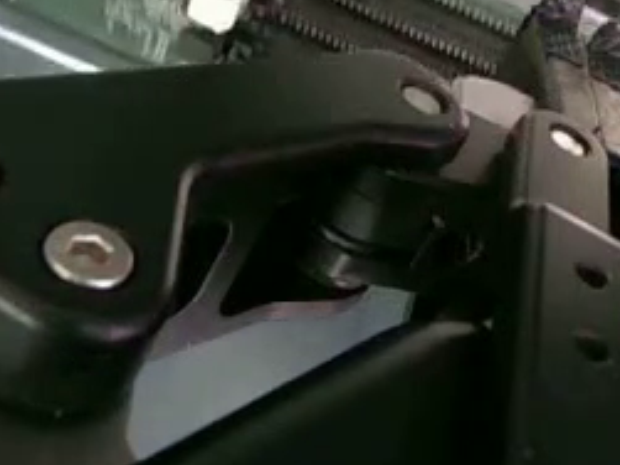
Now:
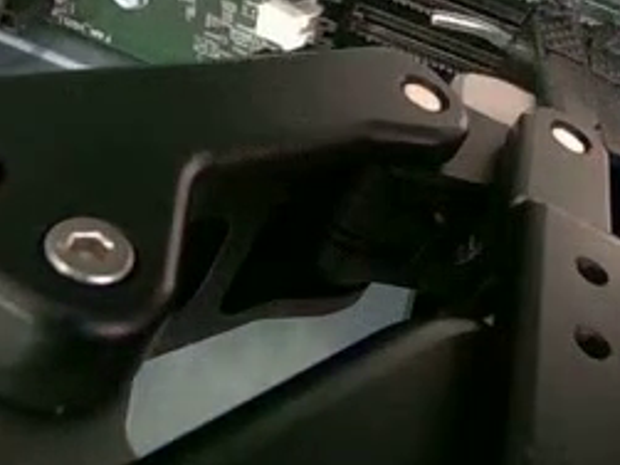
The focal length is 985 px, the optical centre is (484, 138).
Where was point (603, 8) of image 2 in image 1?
[505, 10]
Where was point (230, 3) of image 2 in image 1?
out of view
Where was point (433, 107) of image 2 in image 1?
moved
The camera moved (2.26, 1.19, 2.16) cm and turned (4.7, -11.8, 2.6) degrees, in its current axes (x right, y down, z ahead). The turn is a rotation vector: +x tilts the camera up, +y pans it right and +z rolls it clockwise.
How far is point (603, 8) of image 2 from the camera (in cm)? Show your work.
In image 1: (505, 10)
Lens distortion: small
With the camera's turn undone = (505, 10) rotated by (-4.7, 11.8, -2.6) degrees = (707, 84)
Disparity in x = 707 - 603 = 104 px
Pixels from centre = 707 - 484 = 223 px
Depth = (focal length * move right - pixels from centre * move ahead) / disparity = (985 * 2.26 - 223 * 2.16) / 104 = (2226.1 - 481.68) / 104 = 1744.42 / 104 = 16.8 cm
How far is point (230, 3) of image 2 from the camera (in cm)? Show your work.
In image 1: out of view, so can't triangulate
Estimated depth ≈ 19.4 cm
